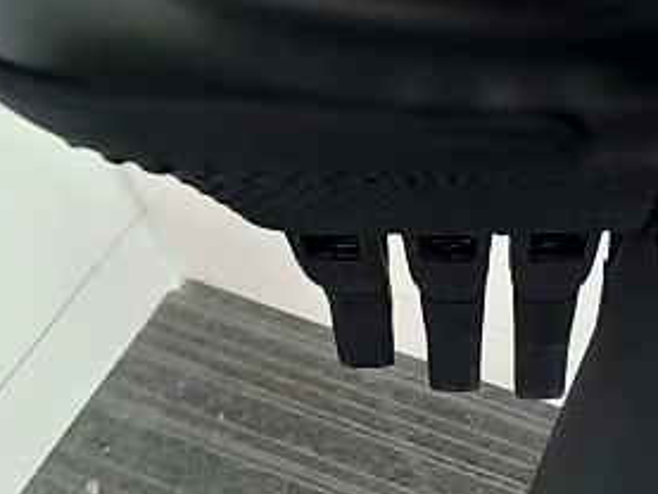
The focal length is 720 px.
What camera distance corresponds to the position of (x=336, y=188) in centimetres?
7.5

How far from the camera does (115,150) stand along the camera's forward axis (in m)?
0.071

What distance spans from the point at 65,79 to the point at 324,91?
0.77 inches

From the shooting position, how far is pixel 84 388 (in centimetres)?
69.6

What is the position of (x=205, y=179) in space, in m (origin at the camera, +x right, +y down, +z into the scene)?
(-0.011, -0.006, 0.074)

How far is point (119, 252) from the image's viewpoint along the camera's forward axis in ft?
2.259

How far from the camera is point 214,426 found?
0.657 metres

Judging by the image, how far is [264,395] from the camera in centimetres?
66.3

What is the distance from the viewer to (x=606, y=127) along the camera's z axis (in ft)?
0.182

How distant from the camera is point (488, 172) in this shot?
64 mm

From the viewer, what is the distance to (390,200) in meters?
0.078

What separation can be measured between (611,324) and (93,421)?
2.232 ft

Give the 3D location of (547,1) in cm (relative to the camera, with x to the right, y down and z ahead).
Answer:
(1.4, -1.6, 4.9)

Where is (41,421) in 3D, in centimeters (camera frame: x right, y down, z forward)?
(-23.6, 15.0, 66.3)

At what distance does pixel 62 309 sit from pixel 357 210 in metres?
0.611

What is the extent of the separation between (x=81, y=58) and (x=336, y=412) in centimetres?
59.7

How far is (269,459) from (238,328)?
134mm

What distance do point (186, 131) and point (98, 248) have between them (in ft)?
2.054
